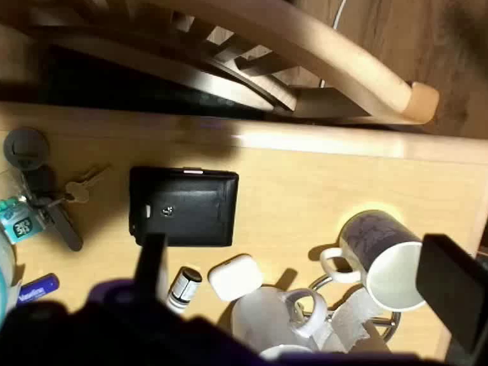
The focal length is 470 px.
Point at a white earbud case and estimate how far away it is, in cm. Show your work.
Location: (235, 278)
Endpoints: (212, 288), (259, 266)
Apparent size = sqrt((259 - 212)^2 + (288 - 266)^2) = 52 px
Actual size ≈ 6.0 cm
Distance = focal length * actual size / apparent size = 470 * 6.0 / 52 = 54.2 cm
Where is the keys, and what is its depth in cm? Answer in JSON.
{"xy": [77, 191], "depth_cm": 50.9}
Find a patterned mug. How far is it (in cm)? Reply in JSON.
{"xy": [375, 254], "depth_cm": 47.4}
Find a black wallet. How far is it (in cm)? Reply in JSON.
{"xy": [183, 208], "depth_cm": 50.5}
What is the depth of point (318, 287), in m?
0.57
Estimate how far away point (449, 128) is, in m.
1.47
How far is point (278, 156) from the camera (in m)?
0.52
